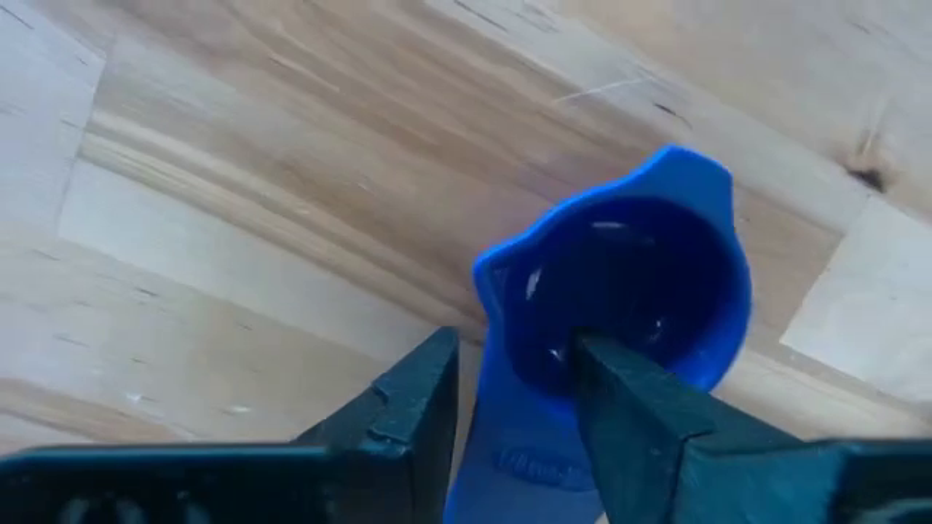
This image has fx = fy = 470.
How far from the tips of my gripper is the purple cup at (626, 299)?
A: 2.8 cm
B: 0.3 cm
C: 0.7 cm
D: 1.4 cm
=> A
